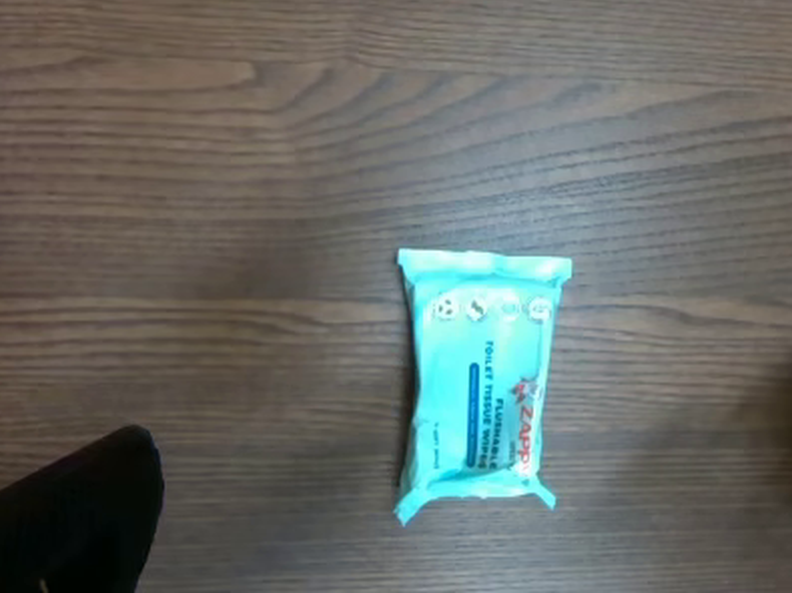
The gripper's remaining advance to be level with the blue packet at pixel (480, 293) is 8 inches.
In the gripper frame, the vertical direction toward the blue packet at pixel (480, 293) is down.
